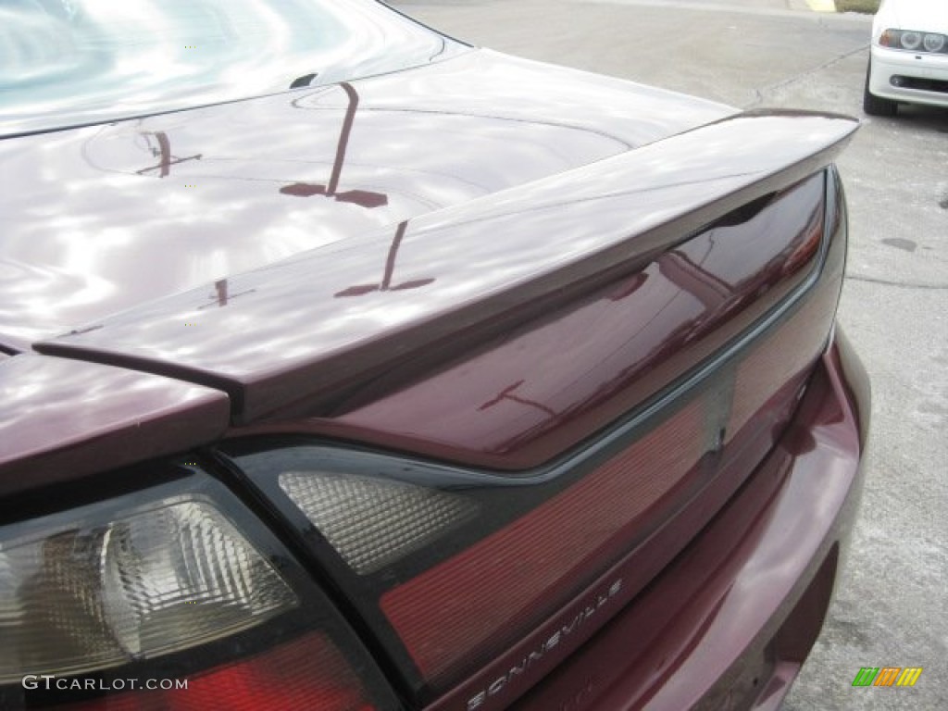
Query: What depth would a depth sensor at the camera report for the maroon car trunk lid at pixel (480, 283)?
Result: approx. 1.73 meters
